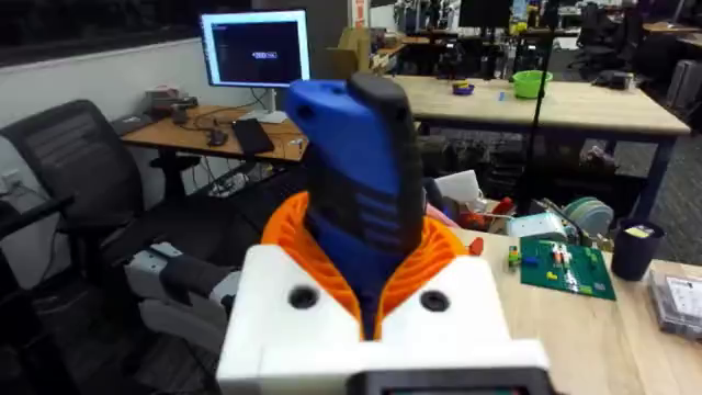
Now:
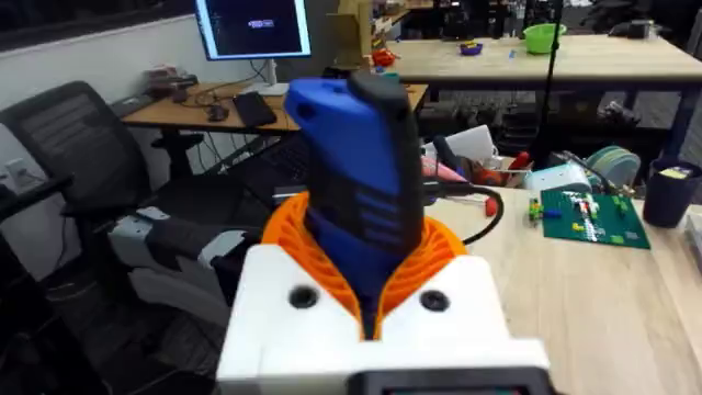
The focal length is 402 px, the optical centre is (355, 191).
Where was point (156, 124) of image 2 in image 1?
[154, 145]
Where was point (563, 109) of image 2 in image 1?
[548, 150]
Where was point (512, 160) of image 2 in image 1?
[496, 204]
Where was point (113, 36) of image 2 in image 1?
[119, 56]
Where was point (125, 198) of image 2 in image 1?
[122, 218]
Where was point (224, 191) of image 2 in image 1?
[217, 213]
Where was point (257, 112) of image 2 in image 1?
[255, 139]
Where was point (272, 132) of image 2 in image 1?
[270, 160]
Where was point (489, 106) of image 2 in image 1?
[478, 143]
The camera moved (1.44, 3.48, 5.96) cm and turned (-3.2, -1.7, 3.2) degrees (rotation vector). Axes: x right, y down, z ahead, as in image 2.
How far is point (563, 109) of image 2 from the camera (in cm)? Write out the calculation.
Match in image 1: (548, 150)
Lens distortion: small
With the camera's turn undone = (548, 150) rotated by (3.2, 1.7, -3.2) degrees = (561, 115)
Parallax in y = 115 − 109 = 6 px, too small to triangulate
Depth by eye ≈ 250.5 cm
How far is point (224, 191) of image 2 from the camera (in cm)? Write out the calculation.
Match in image 1: (217, 213)
Lens distortion: small
With the camera's turn undone = (217, 213) rotated by (3.2, 1.7, -3.2) degrees = (231, 198)
Parallax in x = 231 − 224 = 7 px, too small to triangulate
Depth by eye ≈ 186.1 cm
